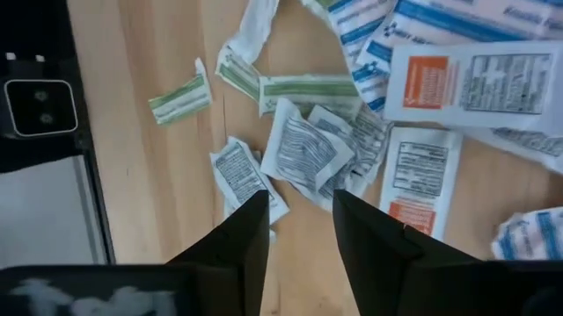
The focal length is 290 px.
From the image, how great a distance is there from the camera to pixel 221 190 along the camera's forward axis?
0.20 m

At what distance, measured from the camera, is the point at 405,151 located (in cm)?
14.0

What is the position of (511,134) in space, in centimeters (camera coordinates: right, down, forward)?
(9.7, -0.9, 11.8)

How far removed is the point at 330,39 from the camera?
0.14 m

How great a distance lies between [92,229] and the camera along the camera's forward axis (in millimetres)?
298

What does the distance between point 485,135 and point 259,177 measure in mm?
116

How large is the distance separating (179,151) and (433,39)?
6.81 inches

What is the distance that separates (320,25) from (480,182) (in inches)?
4.17

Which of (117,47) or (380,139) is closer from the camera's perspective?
(380,139)

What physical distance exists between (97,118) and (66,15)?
0.09 metres

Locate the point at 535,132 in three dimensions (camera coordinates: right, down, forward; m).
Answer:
(0.103, -0.010, 0.114)

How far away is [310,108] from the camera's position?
0.507 feet

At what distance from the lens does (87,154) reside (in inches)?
10.51

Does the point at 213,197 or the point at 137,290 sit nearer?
the point at 137,290

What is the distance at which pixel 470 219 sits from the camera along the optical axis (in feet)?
0.44

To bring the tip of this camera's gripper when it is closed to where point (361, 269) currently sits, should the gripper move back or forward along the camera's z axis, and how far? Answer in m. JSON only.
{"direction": "back", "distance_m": 0.029}

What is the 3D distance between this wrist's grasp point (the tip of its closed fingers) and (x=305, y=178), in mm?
56

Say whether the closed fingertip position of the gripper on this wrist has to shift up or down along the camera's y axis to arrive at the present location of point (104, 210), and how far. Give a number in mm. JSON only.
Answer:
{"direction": "down", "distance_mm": 34}

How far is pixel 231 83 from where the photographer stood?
177mm

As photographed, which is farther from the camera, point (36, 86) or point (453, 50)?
point (36, 86)

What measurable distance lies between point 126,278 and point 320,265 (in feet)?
0.52

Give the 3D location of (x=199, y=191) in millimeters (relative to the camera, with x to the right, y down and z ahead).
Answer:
(-59, 26, 212)

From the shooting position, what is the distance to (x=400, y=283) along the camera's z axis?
6.0 centimetres

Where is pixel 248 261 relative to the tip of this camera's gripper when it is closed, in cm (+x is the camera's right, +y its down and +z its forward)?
(-1.8, 0.5, -4.5)

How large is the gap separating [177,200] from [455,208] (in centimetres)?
18.8

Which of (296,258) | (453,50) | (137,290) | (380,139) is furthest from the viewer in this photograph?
(296,258)

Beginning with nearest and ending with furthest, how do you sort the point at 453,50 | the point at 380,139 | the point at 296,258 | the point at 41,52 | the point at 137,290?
the point at 137,290, the point at 453,50, the point at 380,139, the point at 296,258, the point at 41,52
